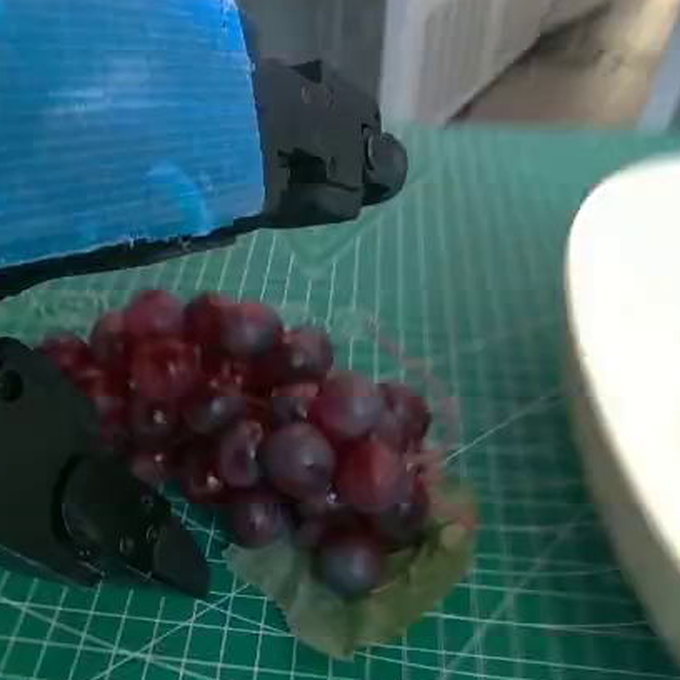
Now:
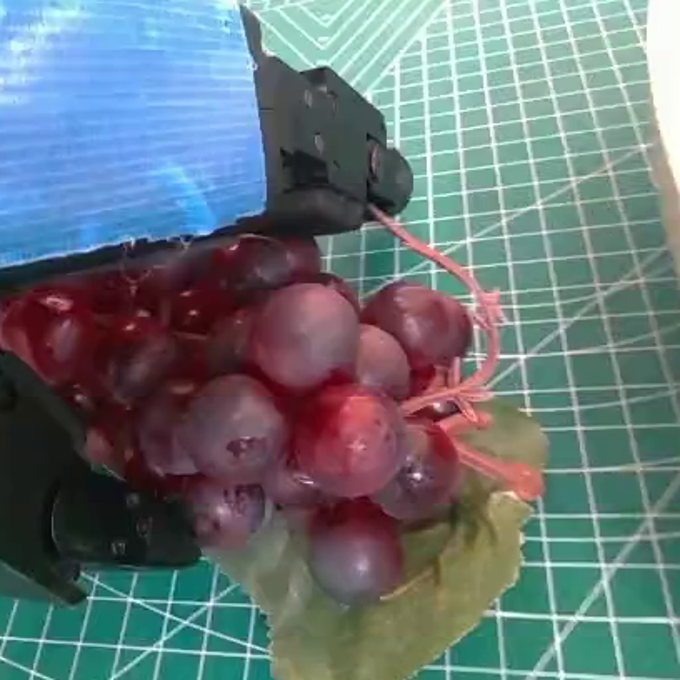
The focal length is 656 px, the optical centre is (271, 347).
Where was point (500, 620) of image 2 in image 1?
[440, 619]
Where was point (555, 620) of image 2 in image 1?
[476, 622]
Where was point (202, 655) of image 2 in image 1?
[225, 630]
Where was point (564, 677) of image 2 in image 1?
[480, 657]
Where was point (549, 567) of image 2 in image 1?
[473, 588]
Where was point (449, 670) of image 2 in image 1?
[405, 649]
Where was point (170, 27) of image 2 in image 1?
moved
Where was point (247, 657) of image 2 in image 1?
[260, 633]
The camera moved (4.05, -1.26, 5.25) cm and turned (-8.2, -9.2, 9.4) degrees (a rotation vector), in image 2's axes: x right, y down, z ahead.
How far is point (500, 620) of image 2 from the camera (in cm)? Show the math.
In image 1: (440, 619)
Lens distortion: small
With the camera's turn undone = (440, 619) rotated by (8.2, 9.2, -9.4) degrees = (583, 488)
Disparity in y = 488 - 620 = -132 px
Pixels from centre = 488 - 347 = 141 px
Depth = (focal length · move down - pixels from centre · move ahead) / disparity = (656 · (-1.26) - 141 · 5.25) / (-132) = (-826.56 - 740.25) / (-132) = -1566.81 / (-132) = 11.9 cm
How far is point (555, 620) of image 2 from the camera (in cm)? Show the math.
In image 1: (476, 622)
Lens distortion: small
With the camera's turn undone = (476, 622) rotated by (8.2, 9.2, -9.4) degrees = (623, 486)
Disparity in y = 486 - 620 = -134 px
Pixels from centre = 486 - 347 = 139 px
Depth = (focal length · move down - pixels from centre · move ahead) / disparity = (656 · (-1.26) - 139 · 5.25) / (-134) = (-826.56 - 729.75) / (-134) = -1556.31 / (-134) = 11.6 cm
